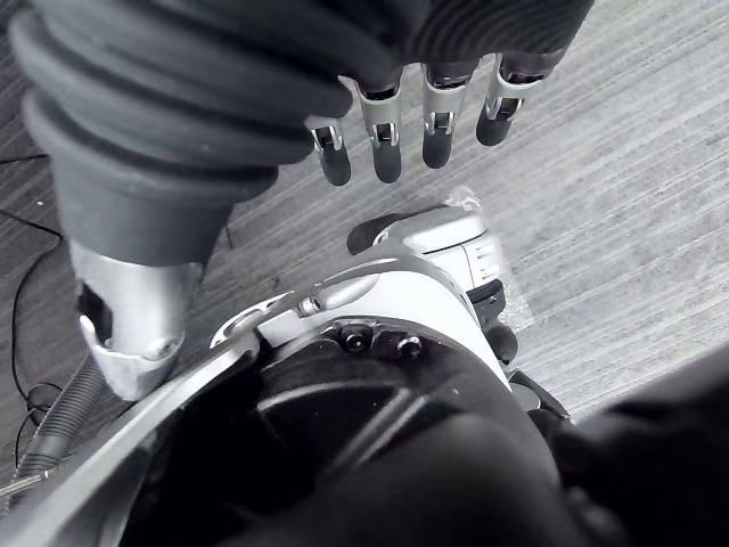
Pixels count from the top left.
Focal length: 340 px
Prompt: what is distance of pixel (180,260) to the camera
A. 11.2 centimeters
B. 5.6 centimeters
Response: A.

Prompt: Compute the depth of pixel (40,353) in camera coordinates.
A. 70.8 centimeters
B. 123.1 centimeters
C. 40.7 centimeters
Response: A.

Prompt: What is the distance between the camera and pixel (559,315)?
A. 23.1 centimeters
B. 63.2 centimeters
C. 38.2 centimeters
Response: B.

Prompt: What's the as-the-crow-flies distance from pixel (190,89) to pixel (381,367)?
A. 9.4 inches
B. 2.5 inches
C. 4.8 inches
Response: C.

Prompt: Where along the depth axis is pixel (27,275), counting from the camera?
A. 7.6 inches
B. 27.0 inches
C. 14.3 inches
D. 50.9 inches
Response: B.

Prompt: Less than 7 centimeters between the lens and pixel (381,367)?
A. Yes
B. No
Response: B.

